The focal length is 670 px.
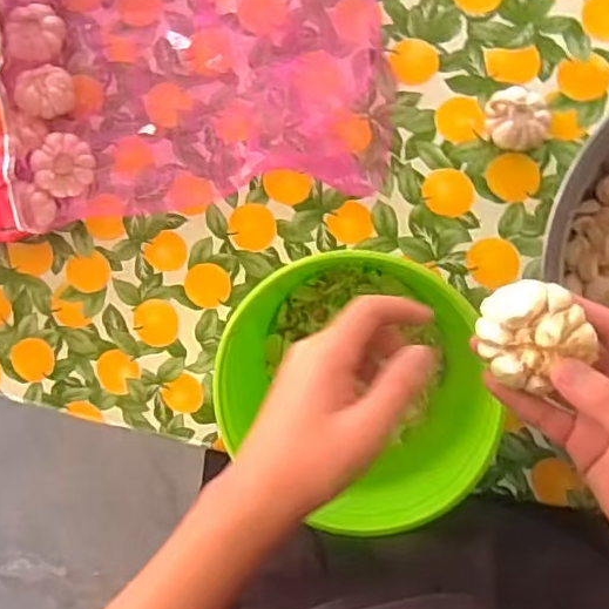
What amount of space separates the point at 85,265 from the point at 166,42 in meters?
0.25

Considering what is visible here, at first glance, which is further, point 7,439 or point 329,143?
point 7,439

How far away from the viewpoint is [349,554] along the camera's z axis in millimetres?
492

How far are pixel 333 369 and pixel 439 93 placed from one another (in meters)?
0.36

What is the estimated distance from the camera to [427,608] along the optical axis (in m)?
0.37

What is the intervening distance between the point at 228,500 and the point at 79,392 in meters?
0.36

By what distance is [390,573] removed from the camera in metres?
0.48

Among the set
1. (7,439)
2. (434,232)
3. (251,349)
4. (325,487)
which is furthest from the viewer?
(7,439)

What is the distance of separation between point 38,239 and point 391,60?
41.1cm

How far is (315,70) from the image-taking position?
2.121ft

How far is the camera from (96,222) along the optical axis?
2.219 feet

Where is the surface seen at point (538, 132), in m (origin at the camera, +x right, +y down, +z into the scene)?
(0.209, -0.157, 0.607)

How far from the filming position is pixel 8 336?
698mm

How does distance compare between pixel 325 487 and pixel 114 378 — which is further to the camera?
pixel 114 378

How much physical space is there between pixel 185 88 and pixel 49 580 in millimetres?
1241

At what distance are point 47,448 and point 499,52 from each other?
4.176ft

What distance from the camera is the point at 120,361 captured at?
690mm

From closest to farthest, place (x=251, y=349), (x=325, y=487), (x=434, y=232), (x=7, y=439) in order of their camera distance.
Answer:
(x=325, y=487)
(x=251, y=349)
(x=434, y=232)
(x=7, y=439)

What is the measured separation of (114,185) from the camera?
0.67m

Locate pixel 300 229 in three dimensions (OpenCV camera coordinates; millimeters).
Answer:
(-5, -76, 667)

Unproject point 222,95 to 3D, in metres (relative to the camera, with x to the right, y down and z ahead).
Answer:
(-0.084, -0.213, 0.655)

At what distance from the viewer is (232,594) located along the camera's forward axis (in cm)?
37.3
